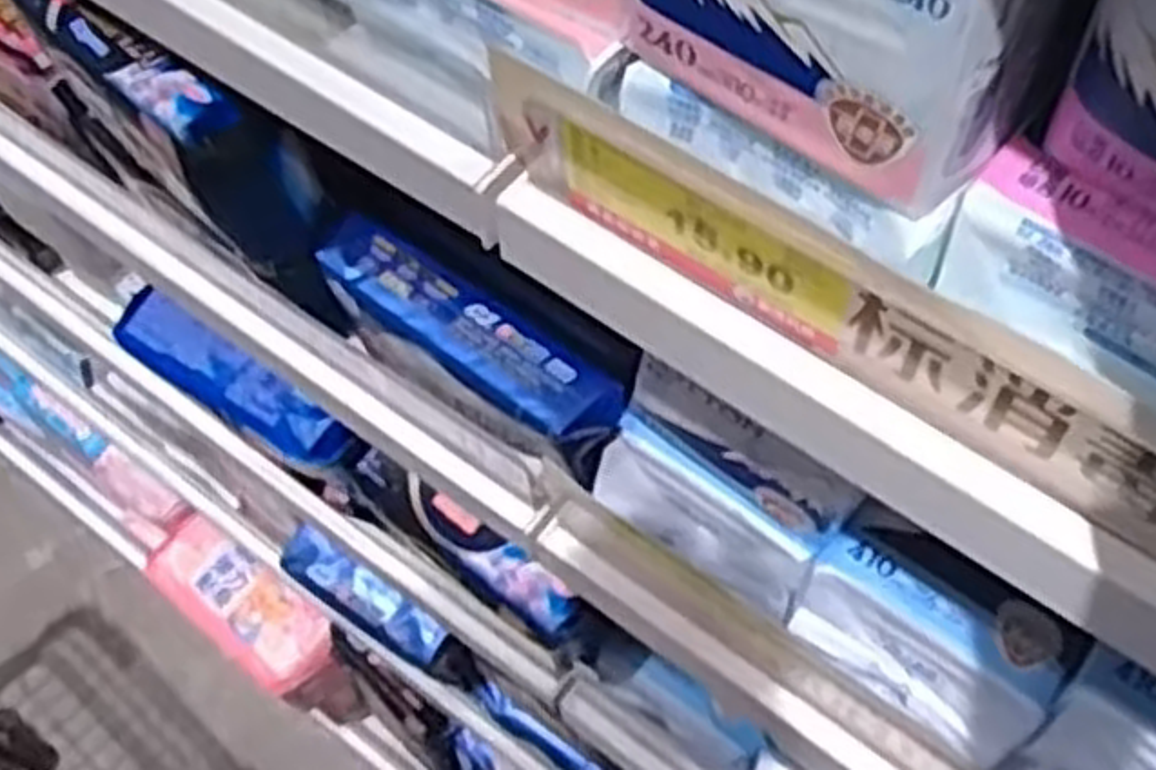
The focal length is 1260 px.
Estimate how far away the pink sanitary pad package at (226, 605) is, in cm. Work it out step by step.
Edges: (168, 536), (317, 674)
Actual size ≈ 20.2 cm
Size in the image = √((317 - 168)² + (674 - 536)²) = 203 px
Depth = focal length · actual size / size in the image = 1260 · 20.2 / 203 = 125.4 cm
